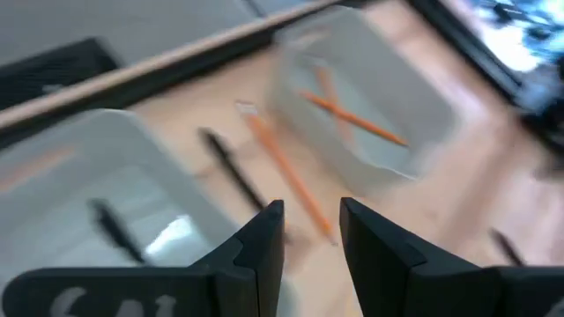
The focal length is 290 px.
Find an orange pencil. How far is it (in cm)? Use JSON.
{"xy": [248, 109], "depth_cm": 32.7}
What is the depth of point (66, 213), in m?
0.23
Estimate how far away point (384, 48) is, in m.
0.34
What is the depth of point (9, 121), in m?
0.23
